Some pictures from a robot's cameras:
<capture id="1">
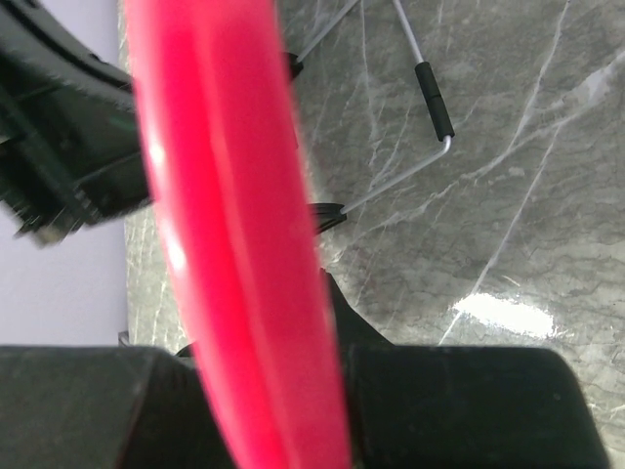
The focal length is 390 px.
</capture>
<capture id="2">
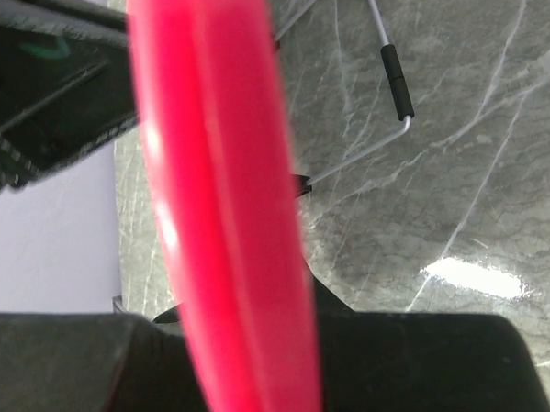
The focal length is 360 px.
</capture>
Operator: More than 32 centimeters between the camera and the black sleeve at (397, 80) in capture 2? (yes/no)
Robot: No.
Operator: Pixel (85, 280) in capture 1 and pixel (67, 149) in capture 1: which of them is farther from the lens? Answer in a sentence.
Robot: Of pixel (85, 280) in capture 1 and pixel (67, 149) in capture 1, the more distant from the viewpoint is pixel (85, 280) in capture 1.
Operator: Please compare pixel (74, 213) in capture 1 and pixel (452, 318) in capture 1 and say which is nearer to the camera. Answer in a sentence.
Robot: Of pixel (74, 213) in capture 1 and pixel (452, 318) in capture 1, the camera is closer to pixel (74, 213) in capture 1.
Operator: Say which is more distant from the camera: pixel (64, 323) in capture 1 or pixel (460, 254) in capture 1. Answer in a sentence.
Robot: In terms of distance to the camera, between pixel (64, 323) in capture 1 and pixel (460, 254) in capture 1 the larger belongs to pixel (64, 323) in capture 1.
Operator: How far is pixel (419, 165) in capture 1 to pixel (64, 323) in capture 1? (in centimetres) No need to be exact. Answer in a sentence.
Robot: The vector from pixel (419, 165) in capture 1 to pixel (64, 323) in capture 1 has a length of 77 centimeters.
